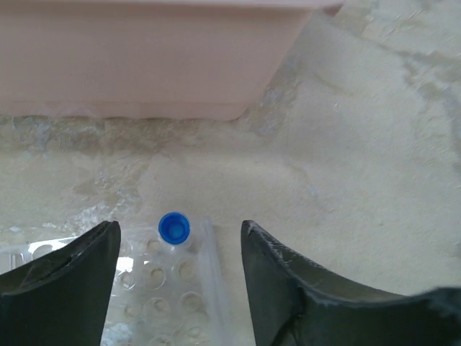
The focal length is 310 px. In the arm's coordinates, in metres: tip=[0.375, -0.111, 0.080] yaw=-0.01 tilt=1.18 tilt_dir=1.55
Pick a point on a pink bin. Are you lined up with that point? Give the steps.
Pink bin: pixel (176, 59)
Going straight down, the gripper lands at: (179, 228)
Gap right in the picture ≈ -0.003 m
Gap up in the picture ≈ 0.077 m
Picture right, in the arm's axes = (cos(yaw), sin(yaw)) = (cos(-0.01), sin(-0.01)) = (1.000, -0.010)
Picture up, in the arm's axes = (-sin(yaw), cos(yaw)) = (0.010, 1.000)
Move = gap right × picture right + gap up × picture up = -0.003 × (1.000, -0.010) + 0.077 × (0.010, 1.000) = (-0.002, 0.077) m
Goal = tip + move = (0.375, -0.111) + (-0.002, 0.077) = (0.373, -0.034) m
Length of the move = √((-0.002)² + 0.077²) = 0.077 m
Lined up (within 0.02 m)? 0.077 ≥ 0.02, so no
